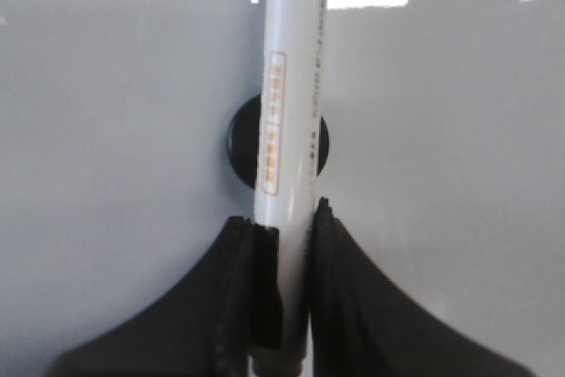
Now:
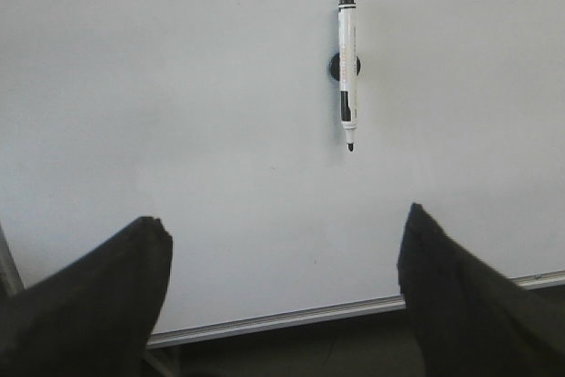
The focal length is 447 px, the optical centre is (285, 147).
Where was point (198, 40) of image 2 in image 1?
out of view
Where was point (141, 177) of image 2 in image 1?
out of view
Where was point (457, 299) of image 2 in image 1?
on the gripper
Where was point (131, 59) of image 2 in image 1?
out of view
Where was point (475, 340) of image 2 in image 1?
on the gripper
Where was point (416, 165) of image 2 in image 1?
out of view
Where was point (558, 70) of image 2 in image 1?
out of view
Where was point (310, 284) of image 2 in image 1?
out of view
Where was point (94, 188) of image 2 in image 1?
out of view
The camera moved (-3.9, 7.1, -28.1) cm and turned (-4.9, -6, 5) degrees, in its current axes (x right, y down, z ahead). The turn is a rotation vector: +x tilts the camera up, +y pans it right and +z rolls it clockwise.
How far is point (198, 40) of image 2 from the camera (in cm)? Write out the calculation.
In image 1: out of view, so can't triangulate
Depth by eye ≈ 40.8 cm
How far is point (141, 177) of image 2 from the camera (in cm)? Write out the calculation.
In image 1: out of view, so can't triangulate
Depth by eye ≈ 44.5 cm
